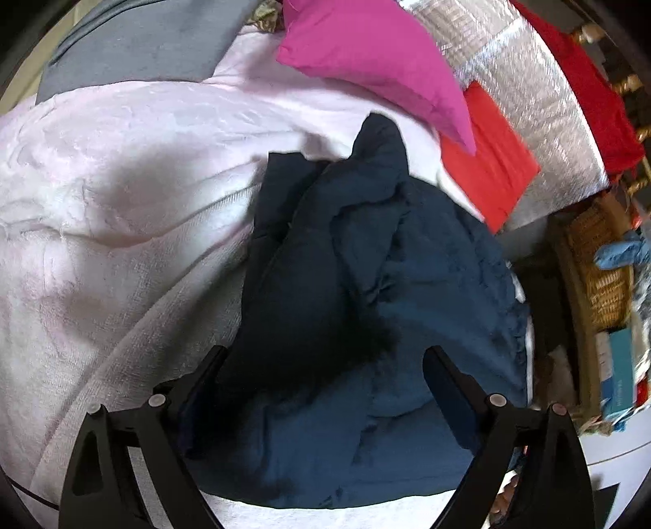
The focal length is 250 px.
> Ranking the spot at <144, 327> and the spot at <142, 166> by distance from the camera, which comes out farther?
Of the spot at <144, 327> and the spot at <142, 166>, the one farther from the camera is the spot at <142, 166>.
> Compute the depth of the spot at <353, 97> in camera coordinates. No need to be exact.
From the look of it, the spot at <353, 97> is 0.31 m from the camera.
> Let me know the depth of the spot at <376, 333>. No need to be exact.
From the lens, the spot at <376, 333> is about 0.13 m away.
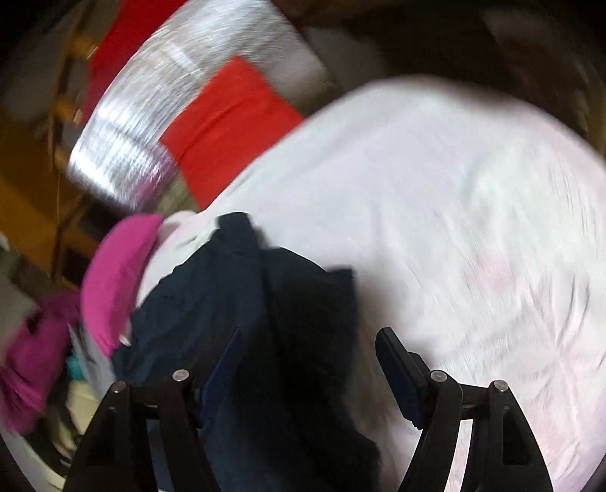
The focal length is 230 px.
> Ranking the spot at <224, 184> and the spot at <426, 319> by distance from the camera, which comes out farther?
Of the spot at <224, 184> and the spot at <426, 319>, the one farther from the camera is the spot at <224, 184>.
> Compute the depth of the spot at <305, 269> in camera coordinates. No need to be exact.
From the look of it, the spot at <305, 269> is 0.20 m from the camera.
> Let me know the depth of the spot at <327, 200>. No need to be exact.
From the lens, the spot at <327, 200> is about 0.29 m away.
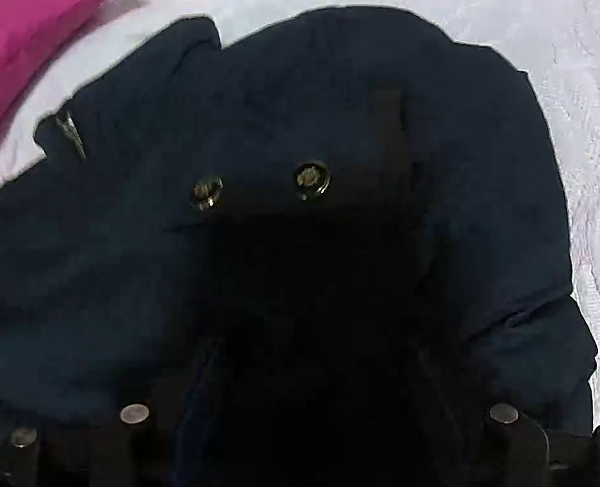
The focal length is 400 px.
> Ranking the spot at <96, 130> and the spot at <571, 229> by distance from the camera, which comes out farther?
Of the spot at <96, 130> and the spot at <571, 229>, the one farther from the camera is the spot at <96, 130>.
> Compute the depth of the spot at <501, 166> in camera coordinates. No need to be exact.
From the look of it, the spot at <501, 166> is 0.12 m from the camera.
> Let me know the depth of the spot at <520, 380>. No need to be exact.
From the lens, the spot at <520, 380> is about 0.09 m away.
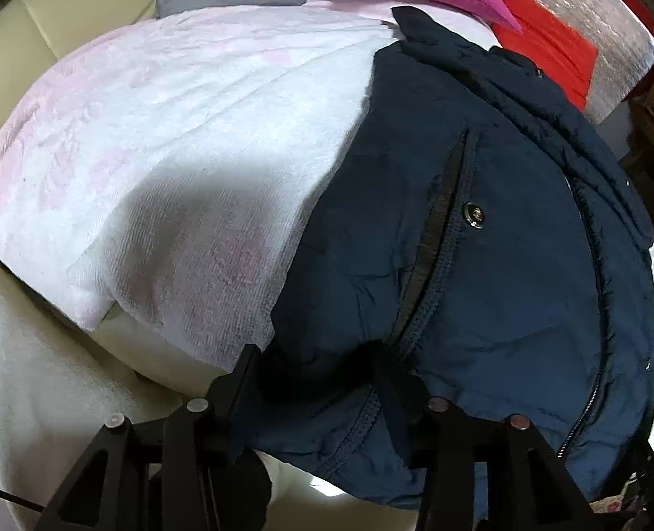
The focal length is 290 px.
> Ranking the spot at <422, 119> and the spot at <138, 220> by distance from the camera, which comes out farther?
Of the spot at <422, 119> and the spot at <138, 220>, the one farther from the camera is the spot at <422, 119>.
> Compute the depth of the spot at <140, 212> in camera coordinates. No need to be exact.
From the look of it, the spot at <140, 212> is 0.13 m from the camera.
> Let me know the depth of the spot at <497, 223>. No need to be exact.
From the lens, the spot at <497, 223> is about 0.14 m away.
